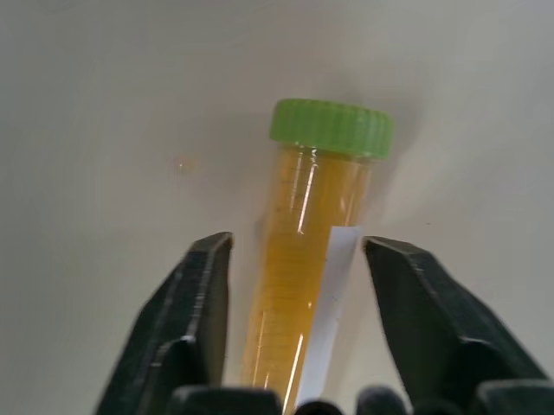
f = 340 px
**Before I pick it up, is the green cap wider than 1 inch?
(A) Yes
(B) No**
B

